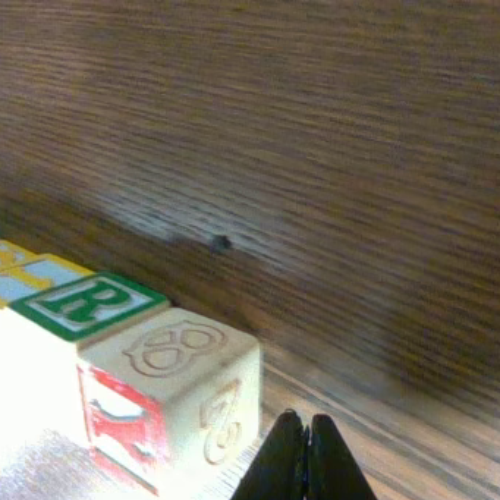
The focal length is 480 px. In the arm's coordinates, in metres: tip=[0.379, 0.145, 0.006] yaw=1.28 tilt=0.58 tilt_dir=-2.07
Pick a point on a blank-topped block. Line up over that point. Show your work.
Blank-topped block: pixel (170, 381)
Where the gripper would land: (336, 402)
Offset right in the image: about -0.025 m
Offset up in the image: about 0.009 m
Image right, in the arm's axes = (cos(yaw), sin(yaw)) = (cos(1.28), sin(1.28)) = (0.287, 0.958)
Image up, in the arm's axes = (-sin(yaw), cos(yaw)) = (-0.958, 0.287)
Move = offset right * image right + offset up * image up = -0.025 * (0.287, 0.958) + 0.009 * (-0.958, 0.287) = (-0.016, -0.021) m
Goal = tip + move = (0.379, 0.145) + (-0.016, -0.021) = (0.363, 0.124) m
Length of the move = sqrt((-0.016)^2 + (-0.021)^2) = 0.026 m
Lined up already (within 0.02 m)? 0.026 >= 0.02, so no
